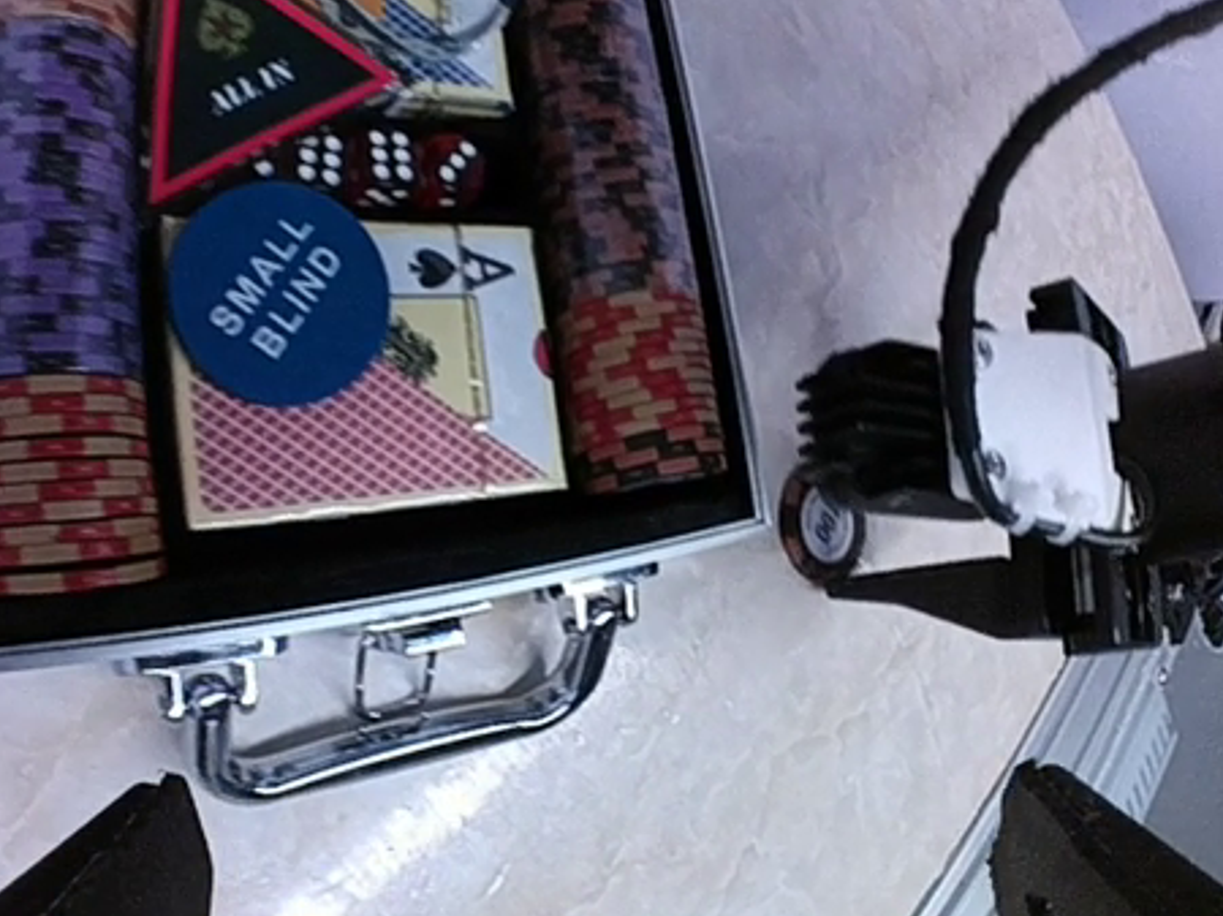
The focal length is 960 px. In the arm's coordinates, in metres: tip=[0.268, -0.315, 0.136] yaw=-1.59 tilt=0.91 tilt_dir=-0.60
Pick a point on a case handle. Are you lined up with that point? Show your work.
Case handle: pixel (205, 691)
Spot straight below the gripper: (263, 727)
Offset right in the picture ≈ -0.019 m
Offset up in the picture ≈ 0.010 m
Picture right, in the arm's axes = (cos(yaw), sin(yaw)) = (cos(-1.59), sin(-1.59)) = (-0.019, -1.000)
Picture up, in the arm's axes = (-sin(yaw), cos(yaw)) = (1.000, -0.019)
Move = offset right × picture right + offset up × picture up = -0.019 × (-0.019, -1.000) + 0.010 × (1.000, -0.019) = (0.010, 0.019) m
Target = tip + move = (0.268, -0.315) + (0.010, 0.019) = (0.278, -0.296) m
Distance to move = √(0.010² + 0.019²) = 0.021 m
Lined up (within 0.02 m)? 0.021 ≥ 0.02, so no
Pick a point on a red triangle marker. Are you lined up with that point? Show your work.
Red triangle marker: pixel (251, 72)
Spot straight below the gripper: (263, 727)
Offset right in the picture ≈ -0.023 m
Offset up in the picture ≈ 0.134 m
Picture right, in the arm's axes = (cos(yaw), sin(yaw)) = (cos(-1.59), sin(-1.59)) = (-0.019, -1.000)
Picture up, in the arm's axes = (-sin(yaw), cos(yaw)) = (1.000, -0.019)
Move = offset right × picture right + offset up × picture up = -0.023 × (-0.019, -1.000) + 0.134 × (1.000, -0.019) = (0.134, 0.020) m
Target = tip + move = (0.268, -0.315) + (0.134, 0.020) = (0.402, -0.295) m
Distance to move = √(0.134² + 0.020²) = 0.135 m
Lined up (within 0.02 m)? 0.135 ≥ 0.02, so no
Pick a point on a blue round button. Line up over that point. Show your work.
Blue round button: pixel (275, 270)
Spot straight below the gripper: (263, 727)
Offset right in the picture ≈ -0.010 m
Offset up in the picture ≈ 0.095 m
Picture right, in the arm's axes = (cos(yaw), sin(yaw)) = (cos(-1.59), sin(-1.59)) = (-0.019, -1.000)
Picture up, in the arm's axes = (-sin(yaw), cos(yaw)) = (1.000, -0.019)
Move = offset right × picture right + offset up × picture up = -0.010 × (-0.019, -1.000) + 0.095 × (1.000, -0.019) = (0.095, 0.008) m
Target = tip + move = (0.268, -0.315) + (0.095, 0.008) = (0.363, -0.307) m
Distance to move = √(0.095² + 0.008²) = 0.095 m
Already lined up (within 0.02 m)? 0.095 ≥ 0.02, so no
